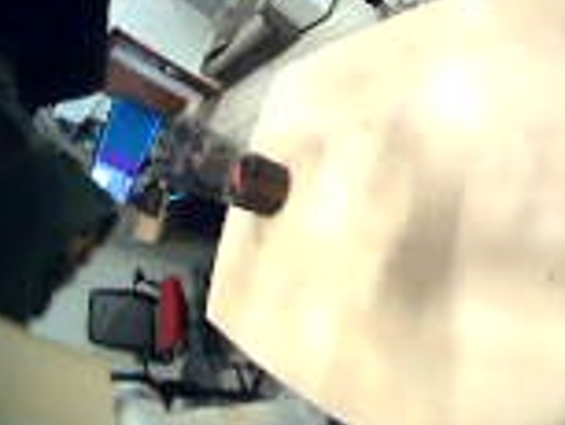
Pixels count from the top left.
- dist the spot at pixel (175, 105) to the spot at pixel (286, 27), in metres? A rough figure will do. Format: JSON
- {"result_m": 2.2}
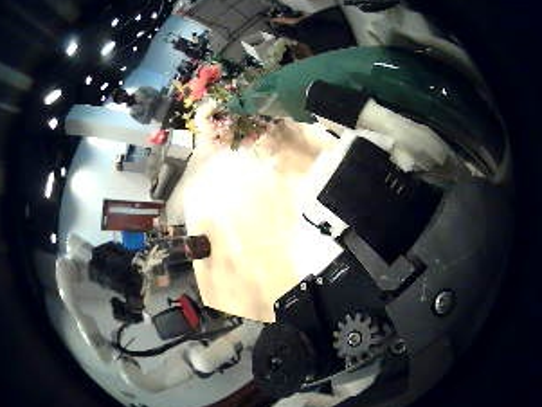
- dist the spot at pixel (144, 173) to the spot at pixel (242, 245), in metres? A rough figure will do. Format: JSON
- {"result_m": 4.7}
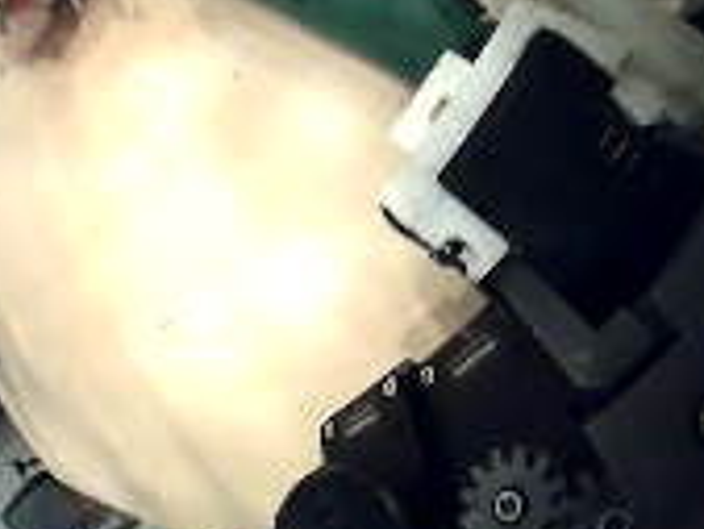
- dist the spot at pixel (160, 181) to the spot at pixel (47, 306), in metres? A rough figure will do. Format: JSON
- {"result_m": 0.2}
